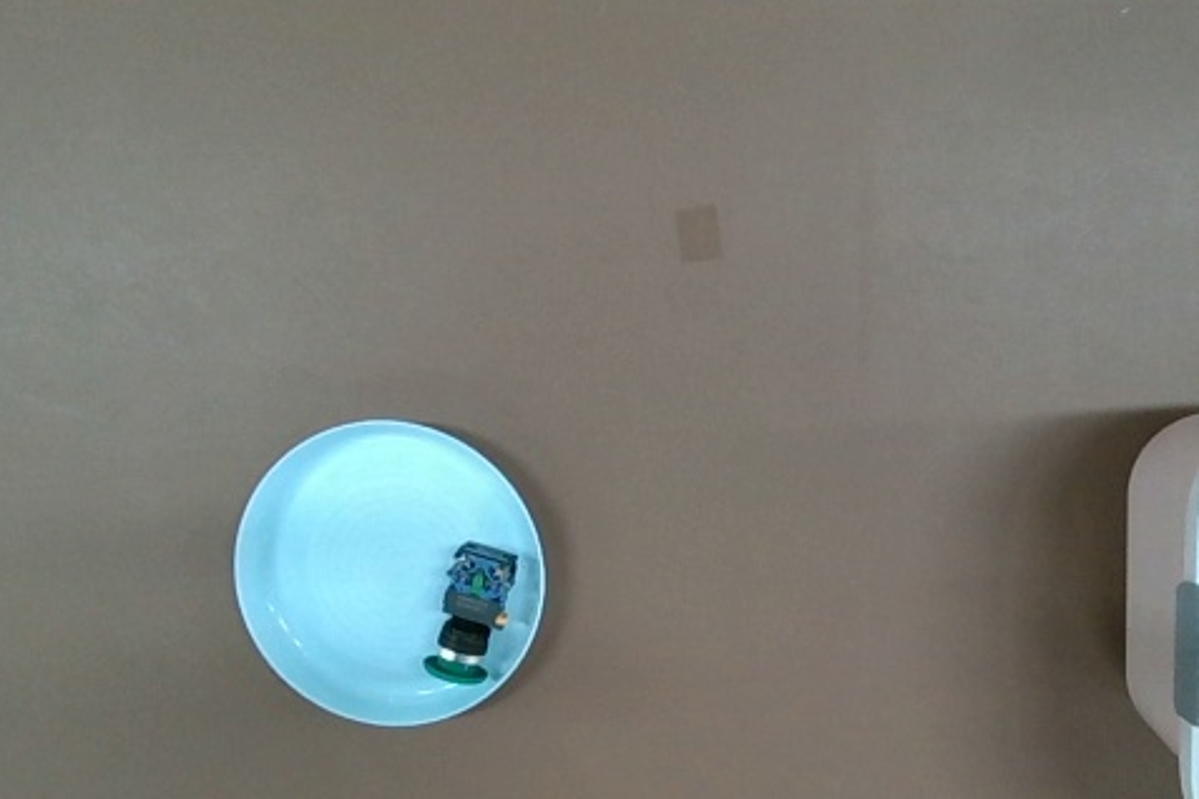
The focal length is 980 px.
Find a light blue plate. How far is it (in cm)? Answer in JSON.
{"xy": [353, 526], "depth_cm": 58.3}
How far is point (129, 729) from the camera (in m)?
0.610
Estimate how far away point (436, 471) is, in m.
0.576
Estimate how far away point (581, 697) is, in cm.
59.8
